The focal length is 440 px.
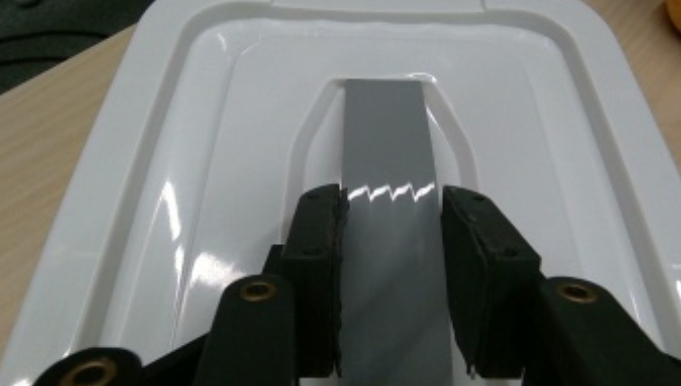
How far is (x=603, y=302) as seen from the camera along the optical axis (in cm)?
6.6

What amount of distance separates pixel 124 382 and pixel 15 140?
31.3 centimetres

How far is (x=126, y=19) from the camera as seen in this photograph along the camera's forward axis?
133.6 centimetres

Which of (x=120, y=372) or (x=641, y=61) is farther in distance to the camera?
(x=641, y=61)

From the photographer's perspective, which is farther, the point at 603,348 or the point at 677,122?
the point at 677,122

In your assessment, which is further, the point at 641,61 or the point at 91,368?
the point at 641,61

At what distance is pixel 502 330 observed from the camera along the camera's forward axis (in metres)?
0.076

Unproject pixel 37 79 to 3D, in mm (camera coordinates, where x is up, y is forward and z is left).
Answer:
(82, 326, 220)

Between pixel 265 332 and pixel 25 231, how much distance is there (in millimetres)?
268

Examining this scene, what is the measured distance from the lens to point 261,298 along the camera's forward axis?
0.069 m

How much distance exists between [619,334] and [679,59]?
1.251 ft

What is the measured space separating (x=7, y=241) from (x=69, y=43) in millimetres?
1261

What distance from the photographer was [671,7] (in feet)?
1.102

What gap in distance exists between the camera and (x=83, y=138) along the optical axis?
0.978 feet

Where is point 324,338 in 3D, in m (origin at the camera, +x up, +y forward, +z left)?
(-0.026, 0.079, 0.003)

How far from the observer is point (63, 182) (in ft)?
0.920

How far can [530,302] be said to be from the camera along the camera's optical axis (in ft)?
0.240
